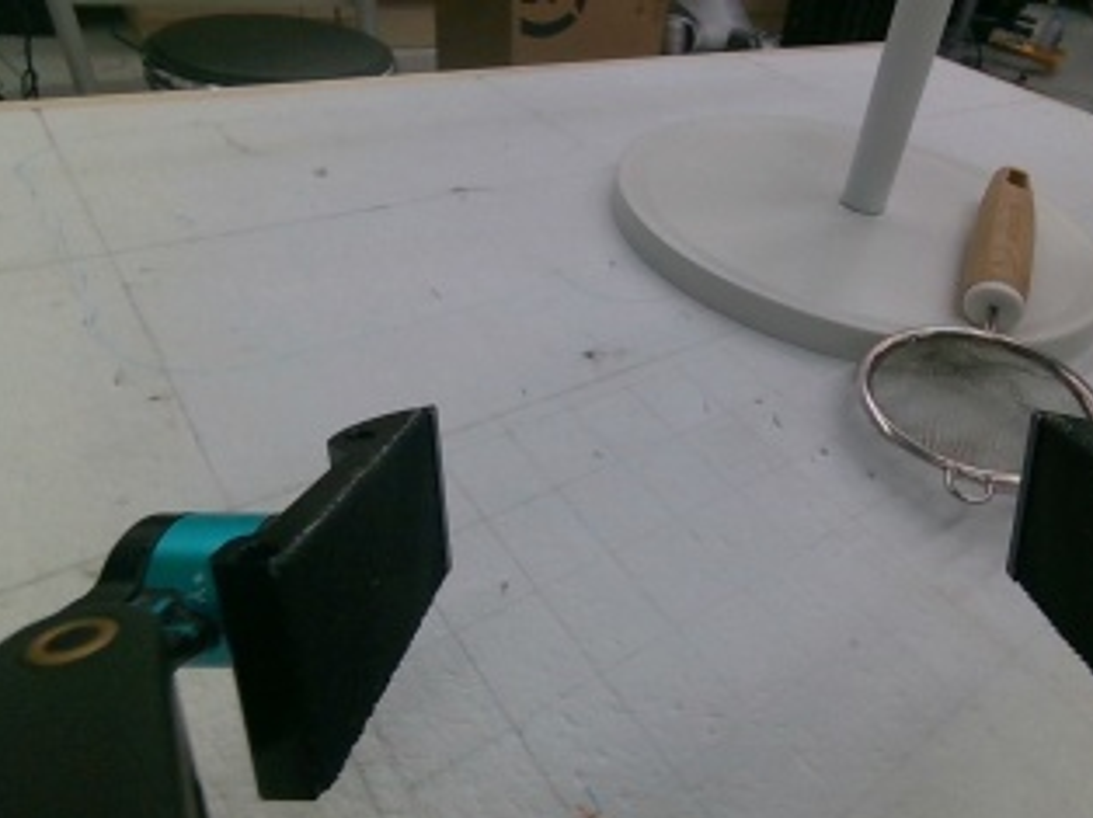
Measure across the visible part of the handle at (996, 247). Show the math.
Actual size: about 2.2 cm
Endpoints: (970, 244), (1032, 252)
Size in pixels = sqrt((1032 - 970)^2 + (252 - 244)^2) = 63 px
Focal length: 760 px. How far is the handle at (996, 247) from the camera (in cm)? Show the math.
Distance = focal length * actual size / size in pixels = 760 * 2.2 / 63 = 26.5 cm
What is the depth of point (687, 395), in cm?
22.4
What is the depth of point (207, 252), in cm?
24.7
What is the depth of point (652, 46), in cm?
191.3
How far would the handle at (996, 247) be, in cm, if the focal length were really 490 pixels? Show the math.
Distance = focal length * actual size / size in pixels = 490 * 2.2 / 63 = 17.1 cm
